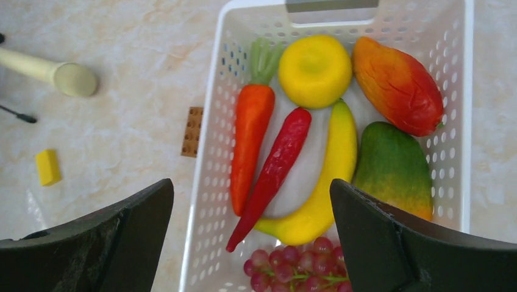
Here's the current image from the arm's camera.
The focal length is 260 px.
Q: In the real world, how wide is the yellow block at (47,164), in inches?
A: Approximately 1.1 in.
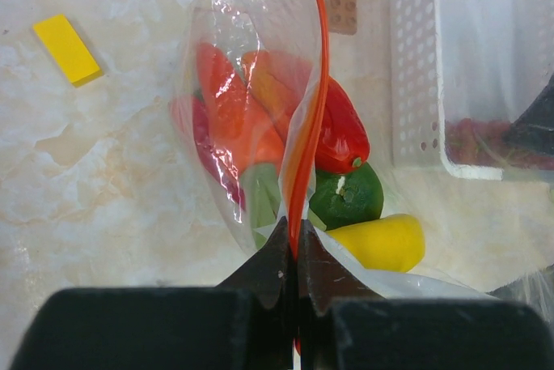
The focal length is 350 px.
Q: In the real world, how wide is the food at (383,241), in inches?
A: Approximately 1.4 in.
